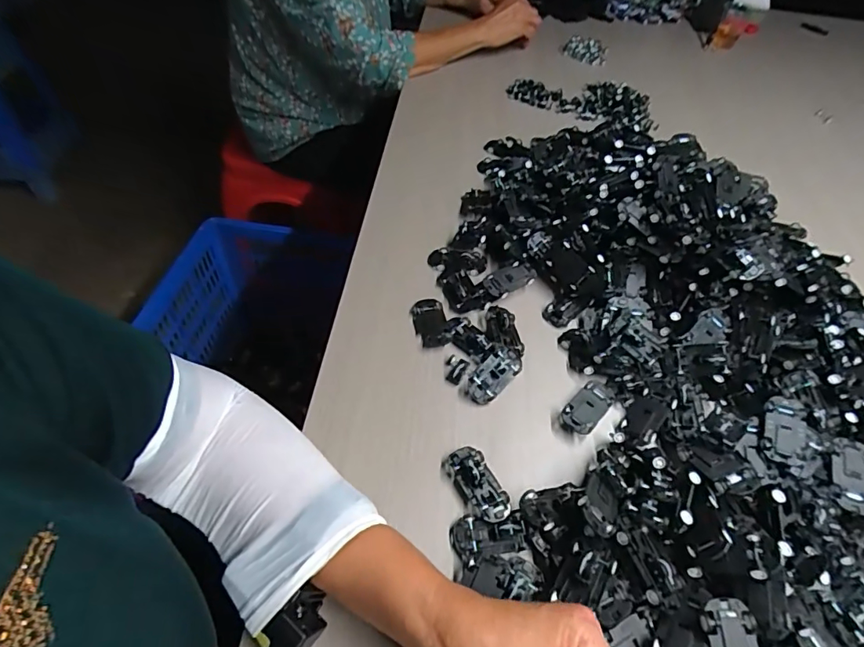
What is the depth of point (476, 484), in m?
0.388
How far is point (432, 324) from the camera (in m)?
0.494
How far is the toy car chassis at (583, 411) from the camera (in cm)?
44.7
